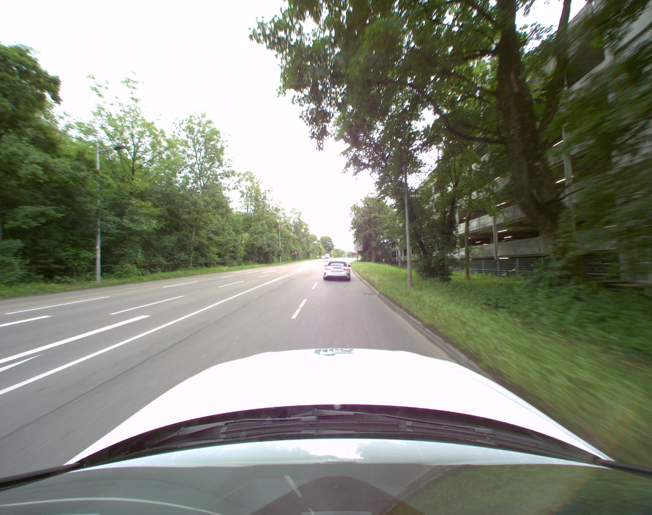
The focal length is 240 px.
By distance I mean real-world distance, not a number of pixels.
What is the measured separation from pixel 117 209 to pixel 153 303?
15.3 m

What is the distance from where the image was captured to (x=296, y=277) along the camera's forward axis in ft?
60.6

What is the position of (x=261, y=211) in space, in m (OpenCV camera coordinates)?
(-12.70, -8.08, 45.23)

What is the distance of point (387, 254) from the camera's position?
66239mm

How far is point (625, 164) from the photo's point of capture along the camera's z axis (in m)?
3.63

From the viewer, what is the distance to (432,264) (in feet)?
46.6

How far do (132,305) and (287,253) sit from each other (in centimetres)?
5413

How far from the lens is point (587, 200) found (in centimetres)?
424

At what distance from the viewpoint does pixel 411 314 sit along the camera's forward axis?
627 cm

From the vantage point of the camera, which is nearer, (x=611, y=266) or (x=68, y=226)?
(x=611, y=266)

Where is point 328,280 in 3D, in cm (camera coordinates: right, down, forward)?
(-13, 164, 1655)

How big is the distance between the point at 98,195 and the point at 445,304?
17752 mm

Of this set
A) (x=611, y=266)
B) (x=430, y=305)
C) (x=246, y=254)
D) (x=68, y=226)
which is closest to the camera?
(x=611, y=266)

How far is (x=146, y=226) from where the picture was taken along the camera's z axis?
16.2 m

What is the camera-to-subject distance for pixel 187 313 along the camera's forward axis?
6.77 meters

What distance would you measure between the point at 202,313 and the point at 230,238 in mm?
27144

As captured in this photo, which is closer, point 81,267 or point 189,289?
point 189,289

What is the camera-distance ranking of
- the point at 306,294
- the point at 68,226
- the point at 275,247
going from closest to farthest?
the point at 306,294 < the point at 68,226 < the point at 275,247

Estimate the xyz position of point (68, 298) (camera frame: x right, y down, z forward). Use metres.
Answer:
(-10.46, 1.66, 9.74)

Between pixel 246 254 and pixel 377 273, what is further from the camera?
pixel 246 254

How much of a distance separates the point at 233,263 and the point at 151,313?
26862mm

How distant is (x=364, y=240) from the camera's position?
48112 millimetres

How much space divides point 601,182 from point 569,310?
2311 millimetres
